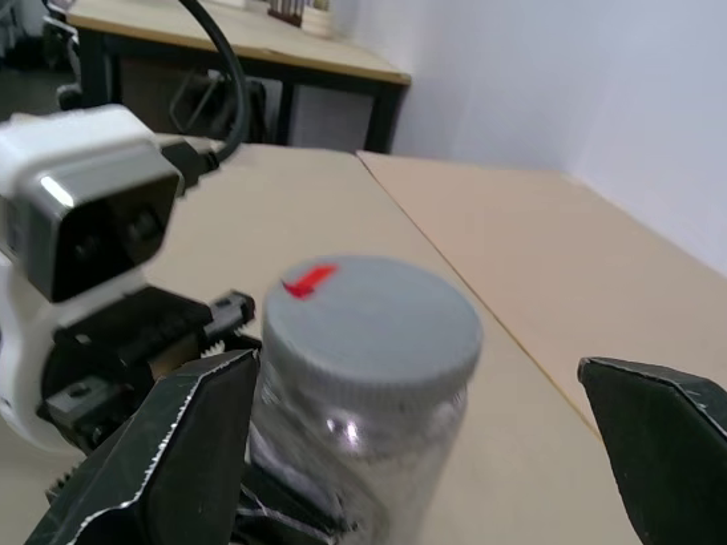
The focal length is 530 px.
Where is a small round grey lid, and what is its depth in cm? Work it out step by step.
Location: (360, 331)
Edges: (263, 326), (481, 340)
Size in the image = √((481 − 263)² + (340 − 326)²) = 218 px
Actual size ≈ 4.8 cm
Distance = focal length × actual size ÷ size in the image = 530 × 4.8 ÷ 218 = 11.7 cm
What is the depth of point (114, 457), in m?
0.062
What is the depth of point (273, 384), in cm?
11.9
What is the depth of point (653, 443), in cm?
7.9
